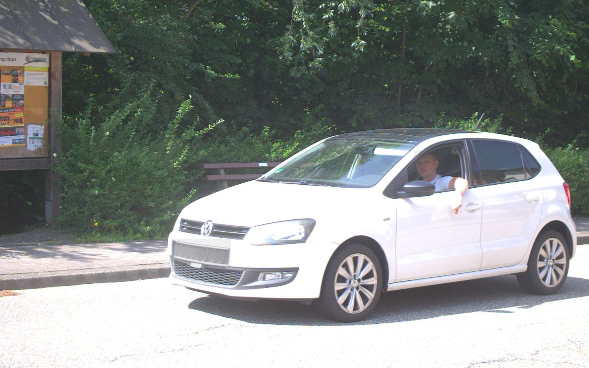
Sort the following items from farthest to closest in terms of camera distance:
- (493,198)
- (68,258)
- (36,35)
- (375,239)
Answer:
(36,35) > (68,258) > (493,198) > (375,239)

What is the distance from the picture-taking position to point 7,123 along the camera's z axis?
11634 mm

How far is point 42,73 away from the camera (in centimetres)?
1184

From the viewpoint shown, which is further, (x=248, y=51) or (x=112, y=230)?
(x=248, y=51)

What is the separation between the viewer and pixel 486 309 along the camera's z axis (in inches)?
340

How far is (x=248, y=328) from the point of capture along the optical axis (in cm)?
754

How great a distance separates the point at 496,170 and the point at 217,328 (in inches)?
127

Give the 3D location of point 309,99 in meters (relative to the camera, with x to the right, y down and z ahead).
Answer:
(0.30, -1.38, 18.02)

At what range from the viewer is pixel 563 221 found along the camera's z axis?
930 cm

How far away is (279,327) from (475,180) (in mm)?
2608

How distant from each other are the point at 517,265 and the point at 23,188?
894cm

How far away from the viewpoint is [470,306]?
346 inches

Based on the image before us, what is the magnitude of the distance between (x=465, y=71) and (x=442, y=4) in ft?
8.02

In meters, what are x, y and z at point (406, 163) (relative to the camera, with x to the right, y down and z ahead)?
(1.08, -0.16, 9.93)

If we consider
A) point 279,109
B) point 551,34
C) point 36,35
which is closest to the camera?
point 36,35

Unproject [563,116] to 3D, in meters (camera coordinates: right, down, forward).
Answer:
(5.19, -1.21, 20.11)

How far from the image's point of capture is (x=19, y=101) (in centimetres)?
1167

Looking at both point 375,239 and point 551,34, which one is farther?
point 551,34

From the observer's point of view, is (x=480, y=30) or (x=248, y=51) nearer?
(x=248, y=51)

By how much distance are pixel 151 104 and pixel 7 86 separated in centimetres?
319

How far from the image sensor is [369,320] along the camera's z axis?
313 inches

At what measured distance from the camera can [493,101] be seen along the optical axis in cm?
1834

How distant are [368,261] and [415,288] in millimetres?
626
